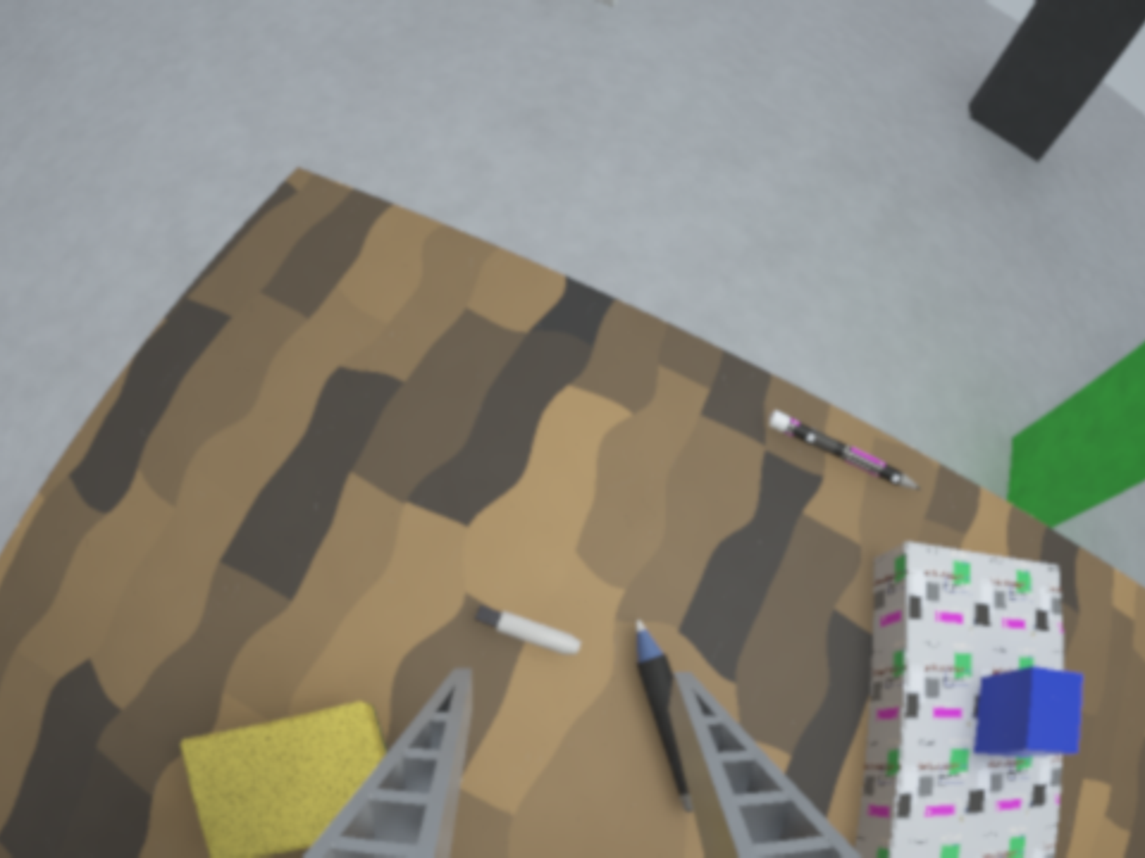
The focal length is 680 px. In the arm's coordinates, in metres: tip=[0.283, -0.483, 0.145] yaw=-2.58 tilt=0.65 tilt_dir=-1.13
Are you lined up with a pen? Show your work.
Pen: pixel (838, 449)
Where the gripper would land if it went straight down: (517, 707)
Gap right in the picture ≈ 0.191 m
Gap up in the picture ≈ 0.152 m
Picture right, in the arm's axes = (cos(yaw), sin(yaw)) = (cos(-2.58), sin(-2.58)) = (-0.846, -0.533)
Picture up, in the arm's axes = (-sin(yaw), cos(yaw)) = (0.533, -0.846)
Move = gap right × picture right + gap up × picture up = 0.191 × (-0.846, -0.533) + 0.152 × (0.533, -0.846) = (-0.081, -0.230) m
New position = tip + move = (0.283, -0.483) + (-0.081, -0.230) = (0.202, -0.713) m
Distance to move = √((-0.081)² + (-0.230)²) = 0.244 m
Lined up (within 0.02 m)? 0.244 ≥ 0.02, so no
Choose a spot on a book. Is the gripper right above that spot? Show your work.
Book: pixel (933, 706)
Where the gripper would land if it went straight down: (517, 707)
Gap right in the picture ≈ 0.221 m
Gap up in the picture ≈ -0.011 m
Picture right, in the arm's axes = (cos(yaw), sin(yaw)) = (cos(-2.58), sin(-2.58)) = (-0.846, -0.533)
Picture up, in the arm's axes = (-sin(yaw), cos(yaw)) = (0.533, -0.846)
Move = gap right × picture right + gap up × picture up = 0.221 × (-0.846, -0.533) + (-0.011) × (0.533, -0.846) = (-0.193, -0.108) m
New position = tip + move = (0.283, -0.483) + (-0.193, -0.108) = (0.090, -0.591) m
Distance to move = √((-0.193)² + (-0.108)²) = 0.221 m
Lined up (within 0.02 m)? 0.221 ≥ 0.02, so no
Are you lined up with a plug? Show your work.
Plug: pixel (528, 630)
Where the gripper would land if it went straight down: (517, 707)
Gap right in the picture ≈ 0.003 m
Gap up in the picture ≈ 0.038 m
Picture right, in the arm's axes = (cos(yaw), sin(yaw)) = (cos(-2.58), sin(-2.58)) = (-0.846, -0.533)
Picture up, in the arm's axes = (-sin(yaw), cos(yaw)) = (0.533, -0.846)
Move = gap right × picture right + gap up × picture up = 0.003 × (-0.846, -0.533) + 0.038 × (0.533, -0.846) = (0.018, -0.034) m
New position = tip + move = (0.283, -0.483) + (0.018, -0.034) = (0.301, -0.517) m
Distance to move = √(0.018² + (-0.034)²) = 0.038 m
Lined up (within 0.02 m)? 0.038 ≥ 0.02, so no
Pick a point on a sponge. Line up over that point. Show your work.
Sponge: pixel (280, 778)
Where the gripper would land if it went straight down: (517, 707)
Gap right in the picture ≈ -0.108 m
Gap up in the picture ≈ -0.044 m
Picture right, in the arm's axes = (cos(yaw), sin(yaw)) = (cos(-2.58), sin(-2.58)) = (-0.846, -0.533)
Picture up, in the arm's axes = (-sin(yaw), cos(yaw)) = (0.533, -0.846)
Move = gap right × picture right + gap up × picture up = -0.108 × (-0.846, -0.533) + (-0.044) × (0.533, -0.846) = (0.068, 0.095) m
New position = tip + move = (0.283, -0.483) + (0.068, 0.095) = (0.351, -0.388) m
Distance to move = √(0.068² + 0.095²) = 0.117 m
Already lined up (within 0.02 m)? 0.117 ≥ 0.02, so no
